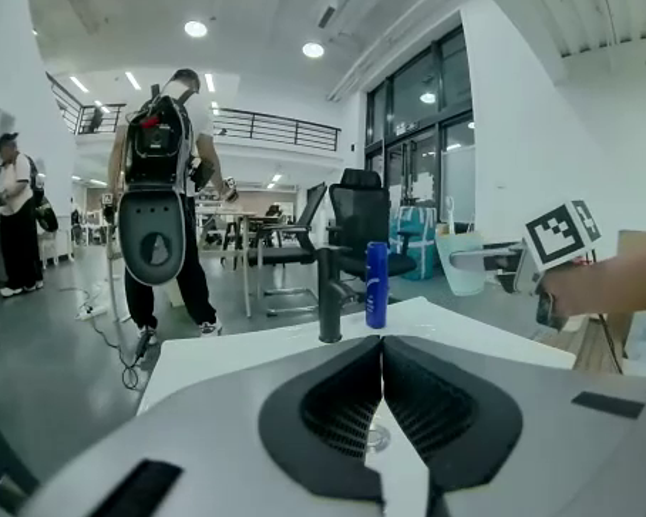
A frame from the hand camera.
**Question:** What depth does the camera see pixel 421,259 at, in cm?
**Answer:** 225.2 cm

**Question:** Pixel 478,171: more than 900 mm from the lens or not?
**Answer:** Yep

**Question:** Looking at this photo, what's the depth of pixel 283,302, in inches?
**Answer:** 71.6 in

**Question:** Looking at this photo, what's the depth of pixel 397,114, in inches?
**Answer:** 155.1 in

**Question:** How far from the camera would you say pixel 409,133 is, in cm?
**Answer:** 351.0 cm

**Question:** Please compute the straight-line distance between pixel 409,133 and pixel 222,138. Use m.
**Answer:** 4.427 m

